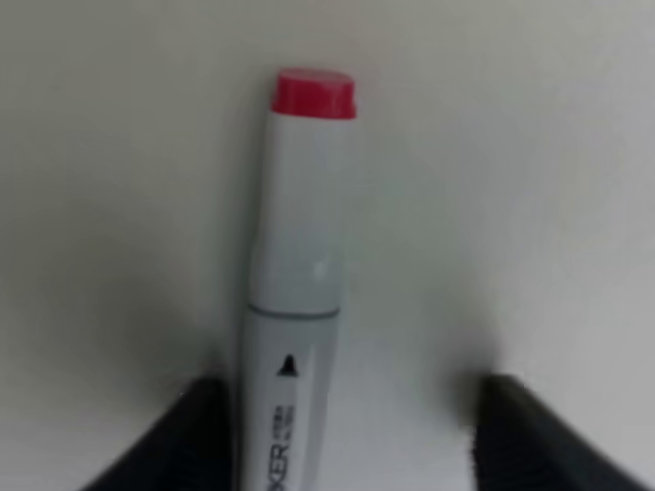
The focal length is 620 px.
quick q: the point at x=584, y=158 under 6.9 centimeters from the cam?
Answer:
No
Say the depth of the point at x=324, y=209. [centimetres] Number only.
Answer:
9.4
How far is the white red-capped marker @ x=298, y=257 from where the picture was taken? [centimetres] Number only.
Answer:
9.5
In this picture, how far from the camera is the point at x=509, y=277? [centimetres] Number only.
Answer:
10.5
